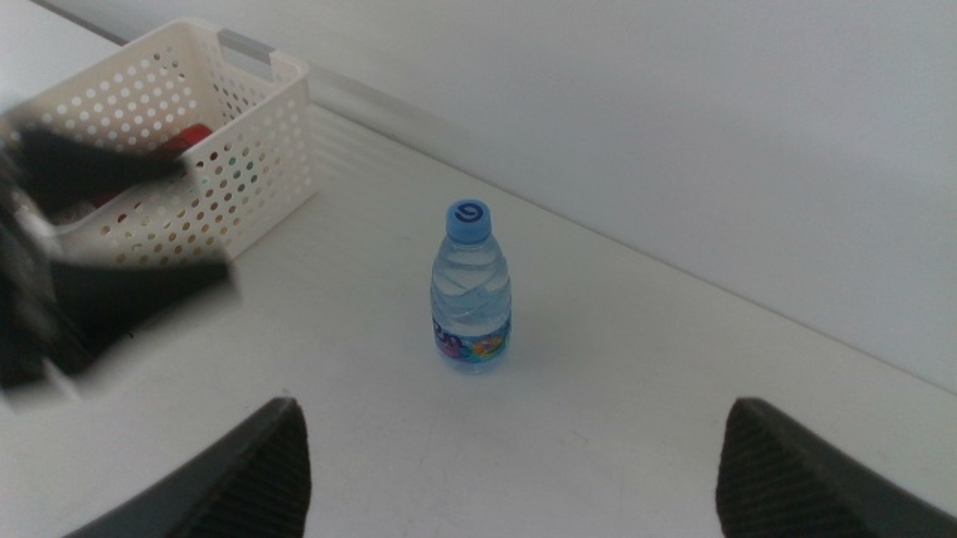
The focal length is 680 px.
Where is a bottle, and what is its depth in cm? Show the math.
Pixel: (471, 287)
Edge pixels: (429, 285), (510, 285)
Size in pixels = 510 - 429 = 81 px
Physical size: about 6.2 cm
Depth = focal length * physical size / size in pixels = 680 * 6.2 / 81 = 52.0 cm
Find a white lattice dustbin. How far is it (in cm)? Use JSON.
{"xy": [225, 165], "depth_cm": 58.5}
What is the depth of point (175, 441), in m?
0.545
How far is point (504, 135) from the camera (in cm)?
70.8
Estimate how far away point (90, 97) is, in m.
0.635
